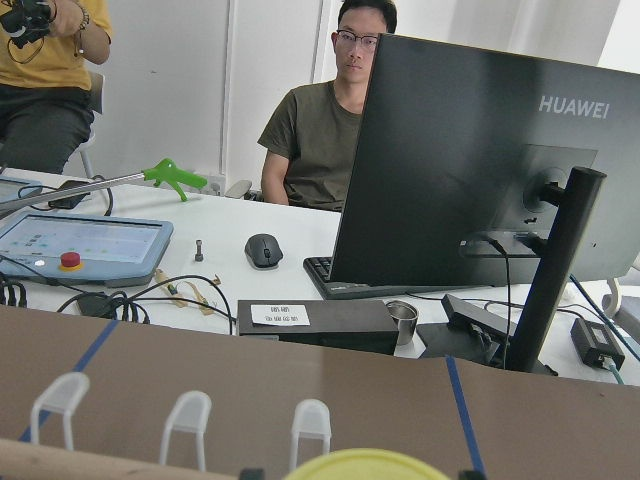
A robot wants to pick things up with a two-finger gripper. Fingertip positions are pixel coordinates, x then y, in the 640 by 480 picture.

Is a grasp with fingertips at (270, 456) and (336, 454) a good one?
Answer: Yes

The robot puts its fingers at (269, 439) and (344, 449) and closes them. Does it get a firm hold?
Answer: Yes

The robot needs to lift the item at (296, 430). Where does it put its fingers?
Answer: [[270, 448], [344, 461]]

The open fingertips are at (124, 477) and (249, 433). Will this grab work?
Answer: Yes

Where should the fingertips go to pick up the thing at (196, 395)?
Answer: [[153, 445], [227, 455]]

